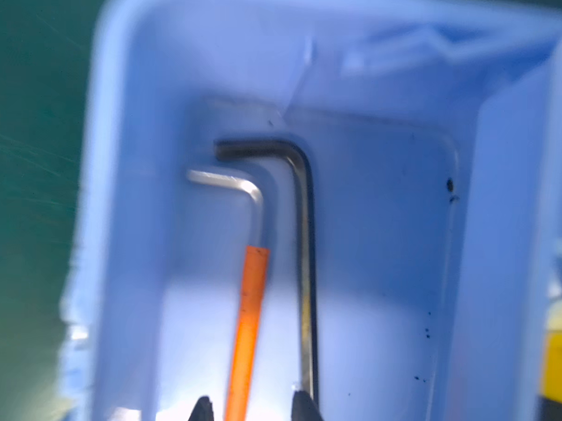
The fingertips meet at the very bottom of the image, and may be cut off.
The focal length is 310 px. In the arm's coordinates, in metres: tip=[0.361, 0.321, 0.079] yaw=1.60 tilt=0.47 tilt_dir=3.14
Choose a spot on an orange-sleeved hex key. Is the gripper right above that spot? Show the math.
Orange-sleeved hex key: at (249, 304)
Where the gripper would land: (239, 354)
Error right in the image: about 0.006 m
Error up in the image: about 0.023 m
Image right, in the arm's axes = (cos(yaw), sin(yaw)) = (cos(1.60), sin(1.60)) = (-0.029, 1.000)
Image up, in the arm's axes = (-sin(yaw), cos(yaw)) = (-1.000, -0.029)
Move = error right * image right + error up * image up = 0.006 * (-0.029, 1.000) + 0.023 * (-1.000, -0.029) = (-0.023, 0.005) m
Goal = tip + move = (0.361, 0.321) + (-0.023, 0.005) = (0.338, 0.326) m
Length of the move = sqrt((-0.023)^2 + 0.005^2) = 0.024 m
Lined up (within 0.02 m)? 0.024 >= 0.02, so no
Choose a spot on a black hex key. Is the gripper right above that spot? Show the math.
Black hex key: at (306, 266)
Where the gripper would land: (239, 354)
Error right in the image: about 0.033 m
Error up in the image: about 0.040 m
Image right, in the arm's axes = (cos(yaw), sin(yaw)) = (cos(1.60), sin(1.60)) = (-0.029, 1.000)
Image up, in the arm's axes = (-sin(yaw), cos(yaw)) = (-1.000, -0.029)
Move = error right * image right + error up * image up = 0.033 * (-0.029, 1.000) + 0.040 * (-1.000, -0.029) = (-0.041, 0.032) m
Goal = tip + move = (0.361, 0.321) + (-0.041, 0.032) = (0.320, 0.353) m
Length of the move = sqrt((-0.041)^2 + 0.032^2) = 0.052 m
Lined up (within 0.02 m)? 0.052 >= 0.02, so no
